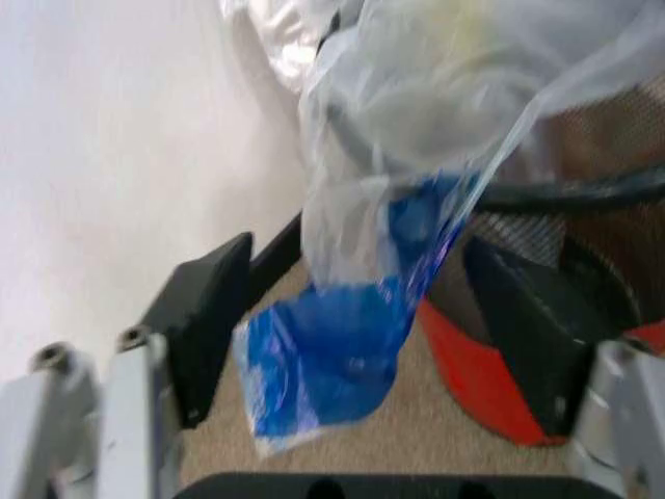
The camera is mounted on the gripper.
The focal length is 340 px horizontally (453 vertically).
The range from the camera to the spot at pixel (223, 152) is 40.5 cm.
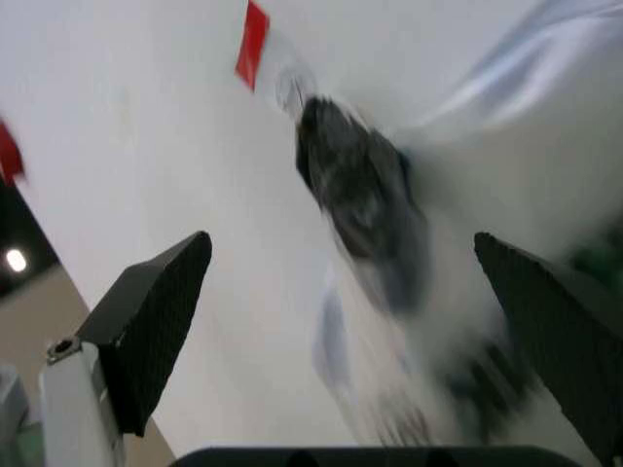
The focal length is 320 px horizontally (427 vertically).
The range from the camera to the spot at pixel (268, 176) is 28.3 cm.
